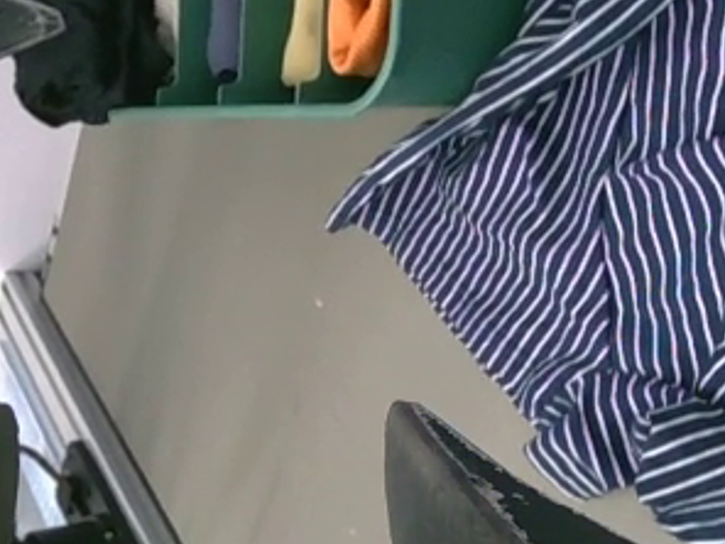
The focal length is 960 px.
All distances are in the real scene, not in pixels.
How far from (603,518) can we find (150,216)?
0.388 m

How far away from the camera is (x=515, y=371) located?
409 millimetres

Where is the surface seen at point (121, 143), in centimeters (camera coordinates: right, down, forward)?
(-17.6, -9.4, 68.6)

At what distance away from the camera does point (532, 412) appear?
0.395 m

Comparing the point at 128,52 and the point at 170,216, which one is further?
the point at 170,216

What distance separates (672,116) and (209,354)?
340 millimetres

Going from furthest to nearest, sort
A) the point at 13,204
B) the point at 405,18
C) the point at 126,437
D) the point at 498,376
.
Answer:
the point at 13,204, the point at 126,437, the point at 498,376, the point at 405,18

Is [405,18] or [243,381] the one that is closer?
[405,18]

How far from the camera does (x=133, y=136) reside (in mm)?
672

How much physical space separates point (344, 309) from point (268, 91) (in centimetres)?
11.9

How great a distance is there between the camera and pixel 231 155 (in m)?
0.573

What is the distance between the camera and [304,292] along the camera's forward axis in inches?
20.53

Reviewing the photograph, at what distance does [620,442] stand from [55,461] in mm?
563

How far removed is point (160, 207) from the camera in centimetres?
64.4

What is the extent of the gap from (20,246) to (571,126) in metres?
0.624

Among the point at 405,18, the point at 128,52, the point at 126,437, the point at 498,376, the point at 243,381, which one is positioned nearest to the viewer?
the point at 405,18

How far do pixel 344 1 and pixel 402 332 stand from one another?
0.160 metres

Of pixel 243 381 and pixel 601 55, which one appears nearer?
pixel 601 55

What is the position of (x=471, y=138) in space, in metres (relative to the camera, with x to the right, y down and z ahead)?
(0.044, -0.055, 0.412)

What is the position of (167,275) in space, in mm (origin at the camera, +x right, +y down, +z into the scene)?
(-132, 2, 641)

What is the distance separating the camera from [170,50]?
51.4 cm

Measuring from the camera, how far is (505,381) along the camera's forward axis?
413mm

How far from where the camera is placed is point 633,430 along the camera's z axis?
1.166 ft
